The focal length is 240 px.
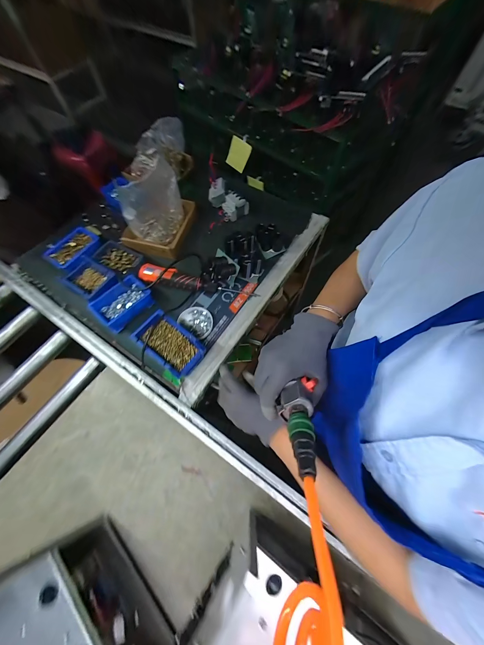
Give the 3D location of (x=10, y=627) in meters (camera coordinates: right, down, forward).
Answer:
(-0.310, 0.410, 0.320)

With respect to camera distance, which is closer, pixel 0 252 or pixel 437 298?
pixel 437 298

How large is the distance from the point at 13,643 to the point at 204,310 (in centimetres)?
62.2

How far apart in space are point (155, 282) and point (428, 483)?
68.9 cm

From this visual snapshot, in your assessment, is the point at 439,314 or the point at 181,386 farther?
the point at 181,386

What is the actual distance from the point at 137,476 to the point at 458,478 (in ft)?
1.93

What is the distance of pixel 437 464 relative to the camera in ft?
0.62

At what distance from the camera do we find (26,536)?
1.568 feet

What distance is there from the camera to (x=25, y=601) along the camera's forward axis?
331 millimetres

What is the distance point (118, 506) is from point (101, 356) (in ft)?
1.18

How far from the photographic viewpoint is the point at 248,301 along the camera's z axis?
705 mm

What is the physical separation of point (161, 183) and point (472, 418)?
2.879 ft

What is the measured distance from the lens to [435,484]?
7.69 inches

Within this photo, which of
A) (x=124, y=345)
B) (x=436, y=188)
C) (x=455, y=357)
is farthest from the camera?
(x=124, y=345)

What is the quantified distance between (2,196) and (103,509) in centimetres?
102.2

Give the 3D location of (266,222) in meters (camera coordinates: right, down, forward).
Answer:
(0.098, -0.409, 0.974)

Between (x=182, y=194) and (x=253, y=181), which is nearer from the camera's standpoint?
(x=182, y=194)

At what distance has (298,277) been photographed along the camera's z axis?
1.19m

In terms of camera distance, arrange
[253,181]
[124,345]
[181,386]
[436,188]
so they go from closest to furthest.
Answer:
[436,188] → [181,386] → [124,345] → [253,181]

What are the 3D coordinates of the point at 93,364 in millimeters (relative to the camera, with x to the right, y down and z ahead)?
(-427, 120, 683)

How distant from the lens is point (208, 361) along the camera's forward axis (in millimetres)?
629

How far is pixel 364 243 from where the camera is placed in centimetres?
35.9

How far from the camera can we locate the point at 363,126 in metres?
0.80
